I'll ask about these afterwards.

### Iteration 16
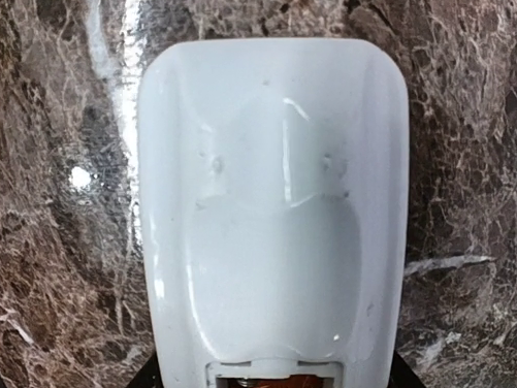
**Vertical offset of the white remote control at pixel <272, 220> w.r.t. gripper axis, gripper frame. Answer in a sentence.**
In the wrist view, the vertical jog that puts the tool tip in line with the white remote control at pixel <272, 220> is 5.4 cm up.


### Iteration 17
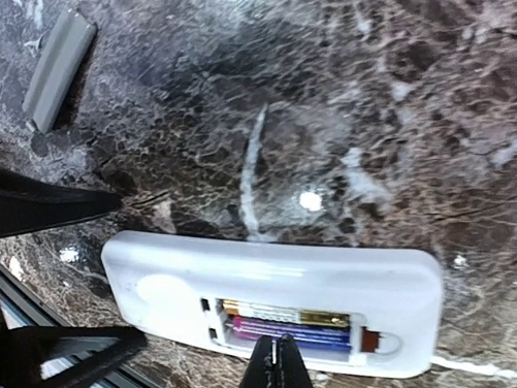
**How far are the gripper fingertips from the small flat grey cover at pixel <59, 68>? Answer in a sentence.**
The distance separating the small flat grey cover at pixel <59, 68> from the fingertips is 13.6 cm.

